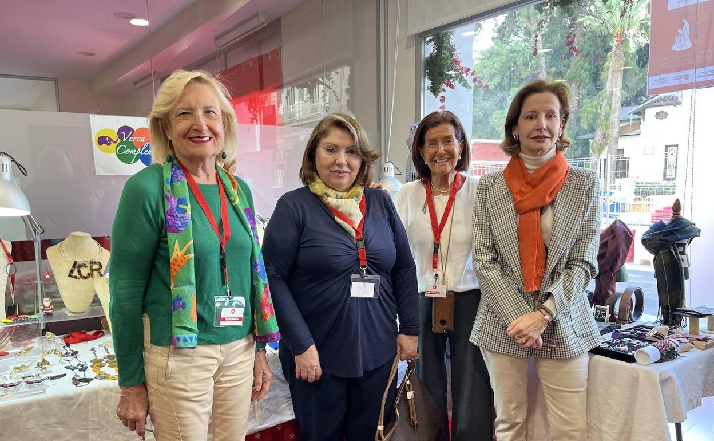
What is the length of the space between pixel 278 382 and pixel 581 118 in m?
2.31

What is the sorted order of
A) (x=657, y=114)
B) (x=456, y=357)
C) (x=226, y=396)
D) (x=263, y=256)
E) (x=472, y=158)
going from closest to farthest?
(x=226, y=396) < (x=263, y=256) < (x=456, y=357) < (x=657, y=114) < (x=472, y=158)

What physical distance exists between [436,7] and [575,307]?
2.77 m

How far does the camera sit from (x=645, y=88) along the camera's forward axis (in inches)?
97.8

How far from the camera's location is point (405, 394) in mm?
1664

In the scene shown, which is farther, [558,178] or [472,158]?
[472,158]

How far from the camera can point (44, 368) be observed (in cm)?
176

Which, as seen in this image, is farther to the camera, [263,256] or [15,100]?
[15,100]

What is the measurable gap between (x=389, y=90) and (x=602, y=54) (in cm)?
185

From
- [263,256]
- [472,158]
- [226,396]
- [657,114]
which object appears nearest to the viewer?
[226,396]

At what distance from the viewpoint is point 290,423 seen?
78.1 inches

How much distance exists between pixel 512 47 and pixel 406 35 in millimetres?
1018

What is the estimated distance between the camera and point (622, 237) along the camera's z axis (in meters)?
2.15

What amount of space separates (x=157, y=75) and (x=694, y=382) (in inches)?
132

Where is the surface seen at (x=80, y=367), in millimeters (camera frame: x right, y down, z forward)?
(-1087, 579, 1779)

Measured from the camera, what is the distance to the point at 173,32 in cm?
312

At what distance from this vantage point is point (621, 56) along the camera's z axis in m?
2.58

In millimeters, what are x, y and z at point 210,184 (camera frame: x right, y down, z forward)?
(-413, -101, 1274)

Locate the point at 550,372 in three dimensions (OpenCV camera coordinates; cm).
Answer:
(69, 54, 162)

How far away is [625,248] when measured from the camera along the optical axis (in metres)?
2.16

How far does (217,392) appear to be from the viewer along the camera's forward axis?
1.23 m

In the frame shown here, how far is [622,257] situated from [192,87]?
2035mm
